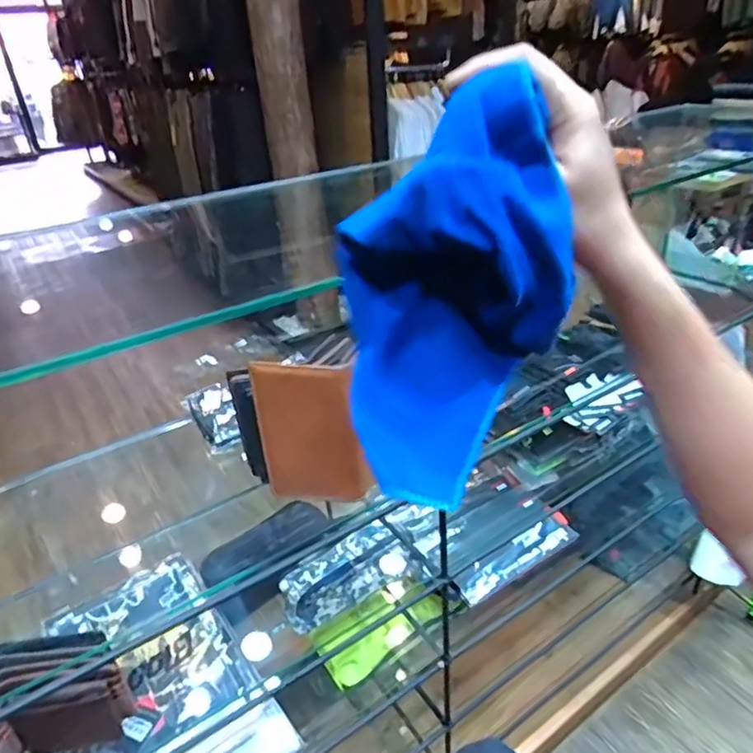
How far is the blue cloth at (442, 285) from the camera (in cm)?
34.9
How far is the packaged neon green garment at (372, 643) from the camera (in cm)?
105.7
